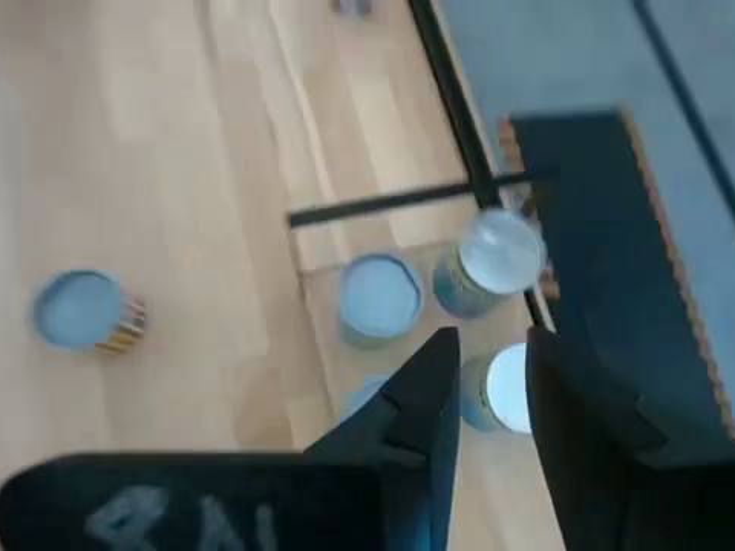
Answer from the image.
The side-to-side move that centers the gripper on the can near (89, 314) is 29 cm to the left.
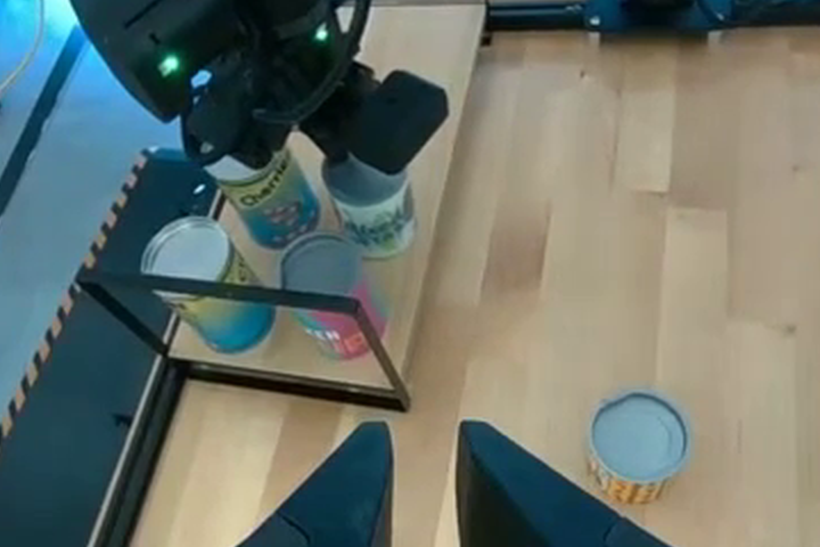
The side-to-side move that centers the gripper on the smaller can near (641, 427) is 18 cm to the right.
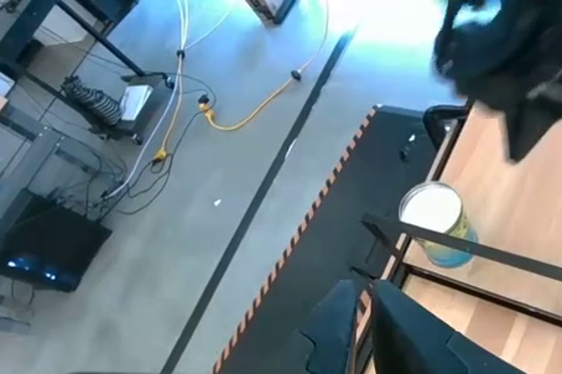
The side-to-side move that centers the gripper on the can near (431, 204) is 11 cm to the right.
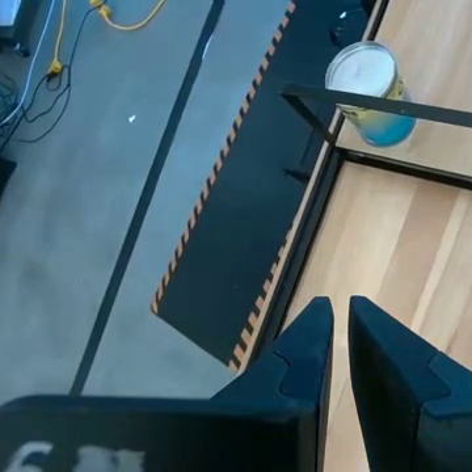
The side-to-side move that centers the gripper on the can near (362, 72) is 5 cm to the right.
